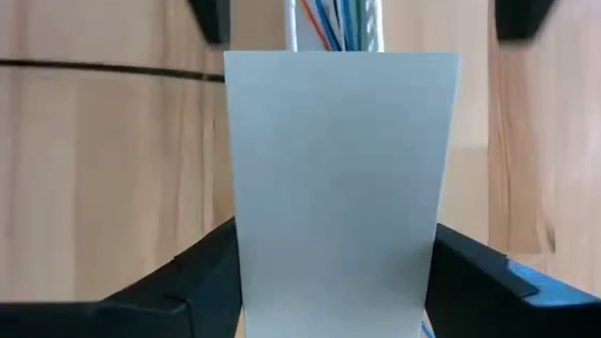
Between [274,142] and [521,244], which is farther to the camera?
[521,244]

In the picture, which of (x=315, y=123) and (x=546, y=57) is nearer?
(x=315, y=123)

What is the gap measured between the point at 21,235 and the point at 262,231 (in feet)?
0.669

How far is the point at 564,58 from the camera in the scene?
0.214 meters

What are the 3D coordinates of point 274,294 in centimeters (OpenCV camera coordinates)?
(-0.7, 3.3, 9.0)

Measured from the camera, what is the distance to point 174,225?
0.693 feet

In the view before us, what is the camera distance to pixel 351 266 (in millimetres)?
86

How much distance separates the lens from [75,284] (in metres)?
0.211

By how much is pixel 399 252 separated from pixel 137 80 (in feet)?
0.630

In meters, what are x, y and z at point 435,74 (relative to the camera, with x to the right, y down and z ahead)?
(0.028, -0.020, 0.071)

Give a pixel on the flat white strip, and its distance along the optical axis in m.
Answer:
(339, 197), 0.081 m

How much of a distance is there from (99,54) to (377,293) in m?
0.215

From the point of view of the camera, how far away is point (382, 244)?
0.084 metres

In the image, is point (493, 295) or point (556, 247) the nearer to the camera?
point (493, 295)

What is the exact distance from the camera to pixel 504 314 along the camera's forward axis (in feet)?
0.201

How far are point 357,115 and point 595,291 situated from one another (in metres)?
0.248

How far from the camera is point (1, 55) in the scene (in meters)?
0.212

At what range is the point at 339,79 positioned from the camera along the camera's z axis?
73 millimetres
